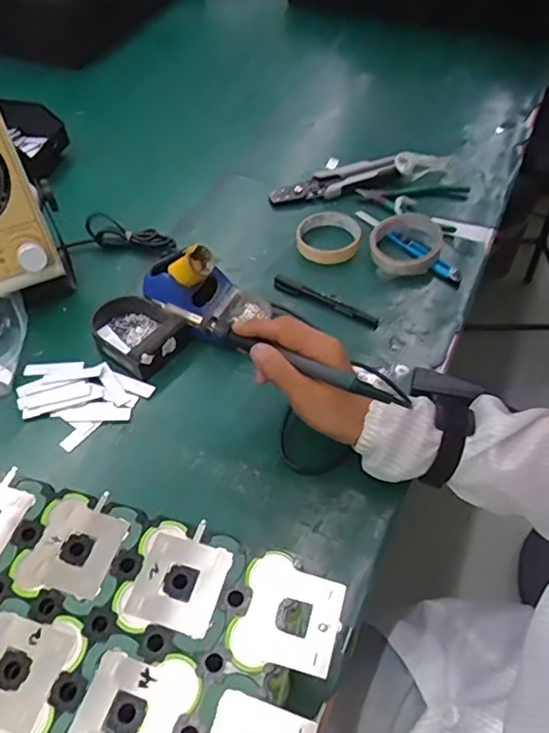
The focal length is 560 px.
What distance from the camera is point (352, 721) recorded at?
490mm

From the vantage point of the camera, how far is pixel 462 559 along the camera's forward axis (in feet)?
3.865

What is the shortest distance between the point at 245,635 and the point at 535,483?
0.915 ft

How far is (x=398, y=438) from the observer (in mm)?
472

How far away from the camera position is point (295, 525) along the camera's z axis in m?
0.489

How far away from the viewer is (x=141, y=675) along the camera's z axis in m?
0.295

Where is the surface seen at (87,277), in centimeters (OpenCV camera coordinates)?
(-23.1, -10.9, 68.8)

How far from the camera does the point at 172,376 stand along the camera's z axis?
58.5 cm

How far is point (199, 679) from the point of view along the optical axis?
292 mm

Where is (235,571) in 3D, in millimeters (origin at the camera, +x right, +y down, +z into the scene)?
(-23, 121, 329)

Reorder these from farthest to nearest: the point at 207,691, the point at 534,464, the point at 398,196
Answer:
1. the point at 398,196
2. the point at 534,464
3. the point at 207,691

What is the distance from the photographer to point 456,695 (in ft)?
1.567

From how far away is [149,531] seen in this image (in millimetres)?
345

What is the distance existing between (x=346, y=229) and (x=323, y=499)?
1.244 ft

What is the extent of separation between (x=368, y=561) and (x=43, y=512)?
25.8 centimetres

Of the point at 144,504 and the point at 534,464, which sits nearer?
the point at 534,464

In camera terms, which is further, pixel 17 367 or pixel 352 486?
pixel 17 367

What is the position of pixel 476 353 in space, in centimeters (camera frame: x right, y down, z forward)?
(53.9, -3.4, 149.1)

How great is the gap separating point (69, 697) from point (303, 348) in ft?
0.953

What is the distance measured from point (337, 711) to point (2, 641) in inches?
12.43

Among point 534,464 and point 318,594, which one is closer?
point 318,594

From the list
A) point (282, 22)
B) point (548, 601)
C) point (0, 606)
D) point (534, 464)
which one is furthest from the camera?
point (282, 22)

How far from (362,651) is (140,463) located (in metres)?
0.282
